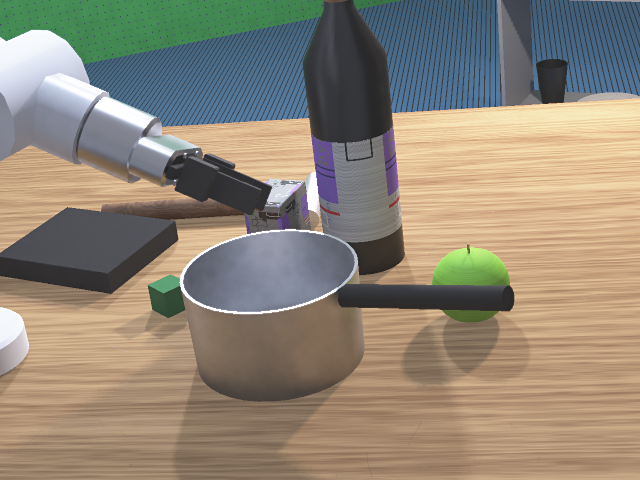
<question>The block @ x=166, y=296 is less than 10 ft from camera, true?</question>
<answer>Yep</answer>
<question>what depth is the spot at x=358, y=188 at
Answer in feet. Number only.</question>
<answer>4.3</answer>
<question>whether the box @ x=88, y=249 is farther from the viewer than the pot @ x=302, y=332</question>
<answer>Yep</answer>
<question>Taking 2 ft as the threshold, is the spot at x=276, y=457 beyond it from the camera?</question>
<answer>Yep</answer>
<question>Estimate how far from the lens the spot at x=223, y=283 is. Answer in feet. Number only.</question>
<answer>4.2</answer>
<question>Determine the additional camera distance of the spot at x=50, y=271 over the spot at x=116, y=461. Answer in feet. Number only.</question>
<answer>1.0</answer>
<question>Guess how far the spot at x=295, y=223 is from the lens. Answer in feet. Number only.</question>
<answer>4.5</answer>
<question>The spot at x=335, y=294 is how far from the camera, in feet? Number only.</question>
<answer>3.7</answer>
